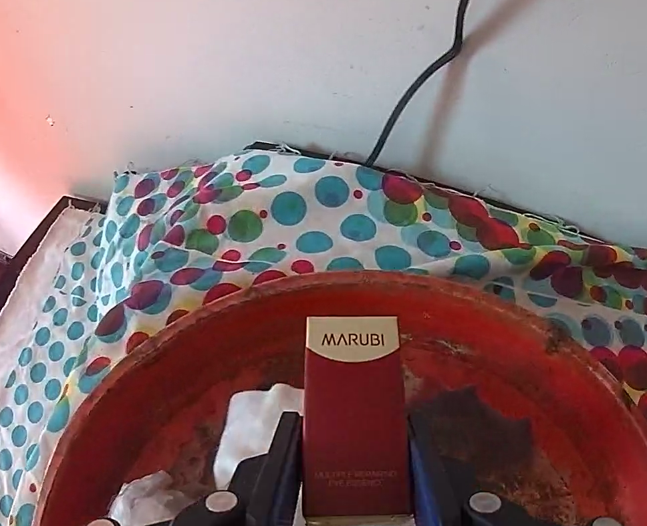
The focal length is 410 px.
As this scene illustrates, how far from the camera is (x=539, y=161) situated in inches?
10.64

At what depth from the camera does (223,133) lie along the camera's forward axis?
1.201ft

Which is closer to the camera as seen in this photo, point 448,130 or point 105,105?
point 448,130

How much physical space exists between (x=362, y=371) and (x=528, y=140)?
0.788 ft

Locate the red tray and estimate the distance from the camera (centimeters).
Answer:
(591, 386), 17.2 centimeters

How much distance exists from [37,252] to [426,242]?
0.501 metres

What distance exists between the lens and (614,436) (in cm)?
16.2

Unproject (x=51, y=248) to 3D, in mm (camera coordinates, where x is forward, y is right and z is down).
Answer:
(469, -368, -30)

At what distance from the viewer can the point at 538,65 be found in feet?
0.722

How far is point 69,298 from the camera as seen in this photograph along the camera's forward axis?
0.421 meters

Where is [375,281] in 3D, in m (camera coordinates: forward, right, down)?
(0.208, 0.026, 0.009)

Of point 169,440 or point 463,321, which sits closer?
point 169,440

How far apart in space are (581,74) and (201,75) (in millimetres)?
296

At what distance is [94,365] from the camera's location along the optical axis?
8.41 inches

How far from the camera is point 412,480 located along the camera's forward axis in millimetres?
85

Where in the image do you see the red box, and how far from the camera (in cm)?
(355, 420), 9.6 cm

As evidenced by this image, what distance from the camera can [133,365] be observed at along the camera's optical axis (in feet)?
0.583

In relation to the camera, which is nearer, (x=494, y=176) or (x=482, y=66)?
(x=482, y=66)

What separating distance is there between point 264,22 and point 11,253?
1.043m
